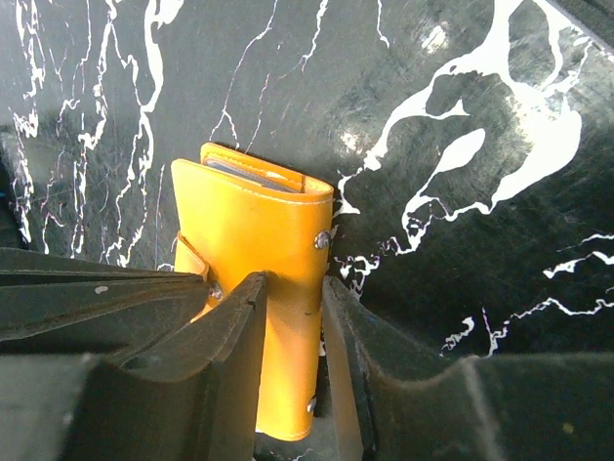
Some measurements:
Along the camera's viewing axis, the spot at pixel (490, 39) is 9.8 cm out.
The depth at the spot at pixel (299, 299) is 14.9 cm.
In this image, the depth of the spot at pixel (576, 347) is roughly 10.2 cm.
In camera coordinates, the spot at pixel (356, 134) has a depth of 12.9 cm.
A string stretched from the spot at pixel (33, 348) to the spot at pixel (360, 146) would measure 11.4 cm.
Measured from the camera, the spot at pixel (449, 323) is 12.4 cm away.
Seen from the camera, the spot at pixel (360, 146) lies at a depth of 12.9 cm.
The distance between the lens and the spot at pixel (33, 348) is 12.0 cm.
